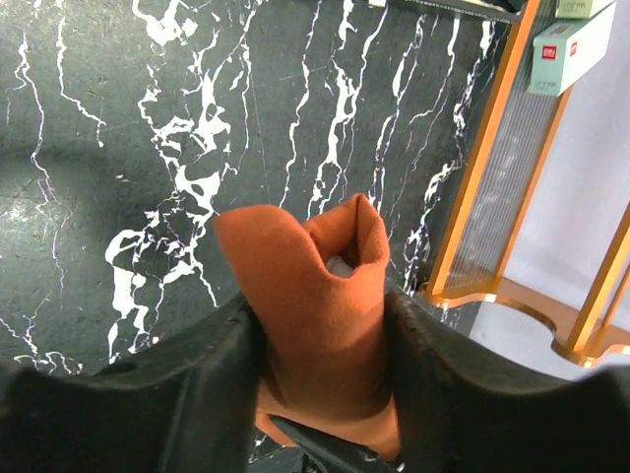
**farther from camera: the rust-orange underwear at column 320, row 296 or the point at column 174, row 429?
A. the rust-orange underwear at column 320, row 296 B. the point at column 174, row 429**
A. the rust-orange underwear at column 320, row 296

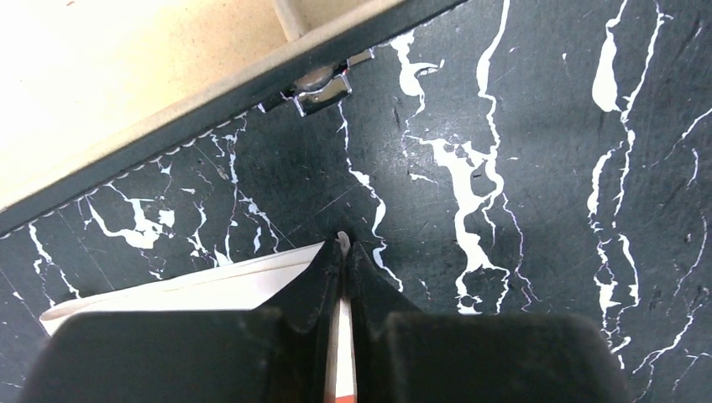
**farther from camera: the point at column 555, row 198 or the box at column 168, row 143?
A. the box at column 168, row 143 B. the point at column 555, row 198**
B. the point at column 555, row 198

